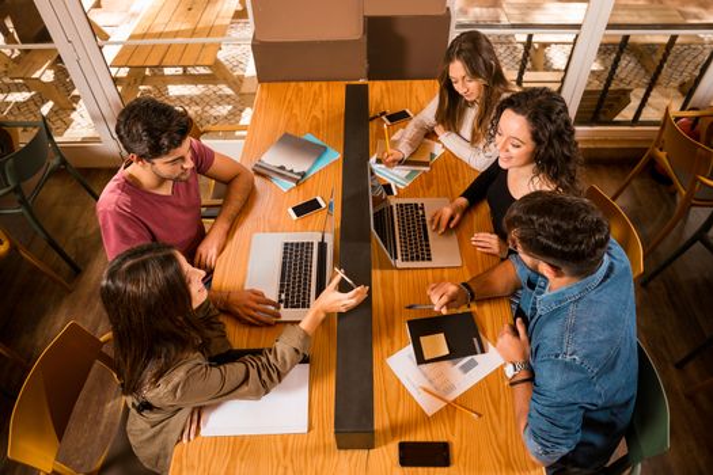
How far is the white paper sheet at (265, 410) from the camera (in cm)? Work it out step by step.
Opposite edges: (203, 416), (308, 412)
Physical span across the view ≈ 29.2 cm
Apparent span = √((308 − 203)² + (416 − 412)²) = 105 px
Focal length ≈ 500 px
Distance = focal length × physical span / apparent span = 500 × 29.2 / 105 = 139.0 cm
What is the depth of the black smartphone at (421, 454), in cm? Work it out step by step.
Opposite edges: (398, 454), (450, 454)
Physical span across the view ≈ 13.7 cm
Apparent span = 450 − 398 = 52 px
Distance = focal length × physical span / apparent span = 500 × 13.7 / 52 = 131.7 cm
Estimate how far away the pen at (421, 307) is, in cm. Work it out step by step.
Opposite edges: (404, 306), (434, 306)
Physical span across the view ≈ 9.4 cm
Apparent span = 434 − 404 = 30 px
Distance = focal length × physical span / apparent span = 500 × 9.4 / 30 = 156.7 cm
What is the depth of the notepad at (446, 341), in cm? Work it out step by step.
Opposite edges: (410, 343), (480, 333)
Physical span across the view ≈ 21.5 cm
Apparent span = √((480 − 410)² + (343 − 333)²) = 71 px
Distance = focal length × physical span / apparent span = 500 × 21.5 / 71 = 151.4 cm
